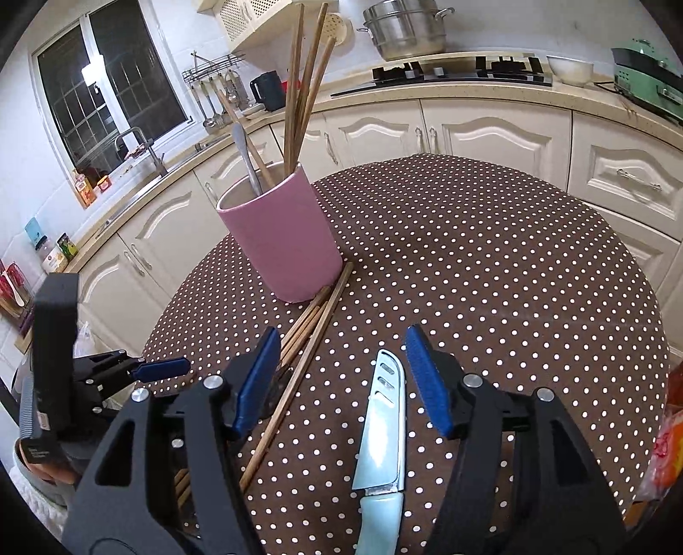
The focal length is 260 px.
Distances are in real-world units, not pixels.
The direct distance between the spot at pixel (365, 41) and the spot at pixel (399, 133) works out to 83.5 cm.
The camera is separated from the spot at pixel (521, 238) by 21.1 cm.
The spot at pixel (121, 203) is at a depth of 112.2 cm.
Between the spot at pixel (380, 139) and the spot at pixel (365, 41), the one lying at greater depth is the spot at pixel (365, 41).
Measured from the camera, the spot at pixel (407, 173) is 37.4 cm away.
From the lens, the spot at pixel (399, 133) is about 72.3 cm away.
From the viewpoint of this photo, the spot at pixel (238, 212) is 18.3 cm away.
